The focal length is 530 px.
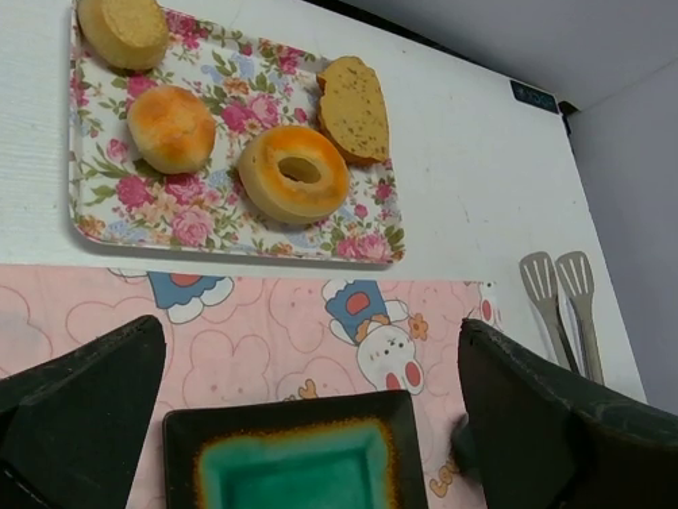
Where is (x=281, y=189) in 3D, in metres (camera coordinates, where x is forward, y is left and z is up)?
(0.417, 0.045, 0.051)

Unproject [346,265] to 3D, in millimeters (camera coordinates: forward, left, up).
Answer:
(482, -7, -10)

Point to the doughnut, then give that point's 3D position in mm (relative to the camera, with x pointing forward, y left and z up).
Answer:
(295, 172), at (449, 37, 69)

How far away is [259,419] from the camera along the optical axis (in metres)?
0.364

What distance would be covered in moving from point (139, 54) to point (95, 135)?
0.071 m

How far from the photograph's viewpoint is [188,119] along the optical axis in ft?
1.272

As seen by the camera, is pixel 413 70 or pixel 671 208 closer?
pixel 413 70

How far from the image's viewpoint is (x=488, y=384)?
121mm

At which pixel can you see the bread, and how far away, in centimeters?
(354,110), 51.5 centimeters

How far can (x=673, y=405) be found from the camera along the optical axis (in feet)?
2.408

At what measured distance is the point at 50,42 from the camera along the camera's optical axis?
38.8 cm

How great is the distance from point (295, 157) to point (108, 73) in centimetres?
15.6

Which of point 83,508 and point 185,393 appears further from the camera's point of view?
point 185,393

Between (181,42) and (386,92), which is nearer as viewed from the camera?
(181,42)

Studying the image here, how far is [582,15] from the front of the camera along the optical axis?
2.216 ft

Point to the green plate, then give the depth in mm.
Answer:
[304, 496], 377 mm

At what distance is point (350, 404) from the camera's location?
408 mm

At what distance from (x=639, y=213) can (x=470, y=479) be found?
0.521m

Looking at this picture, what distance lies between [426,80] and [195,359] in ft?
1.480

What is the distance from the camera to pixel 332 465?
0.398m
